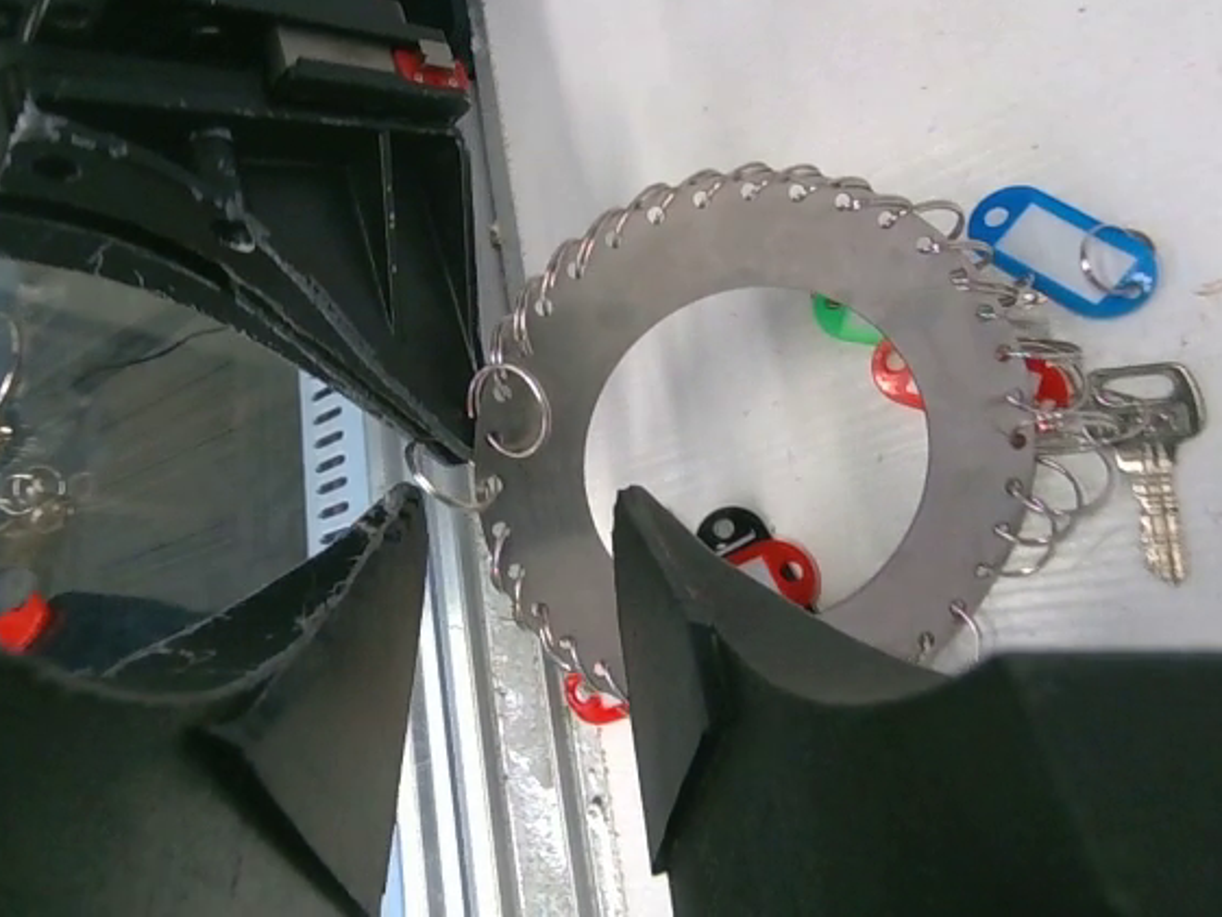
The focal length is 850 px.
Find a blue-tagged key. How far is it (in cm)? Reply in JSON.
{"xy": [1044, 240], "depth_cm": 22.4}
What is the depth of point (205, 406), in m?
0.427
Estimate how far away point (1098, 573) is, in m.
0.202
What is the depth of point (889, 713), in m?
0.043
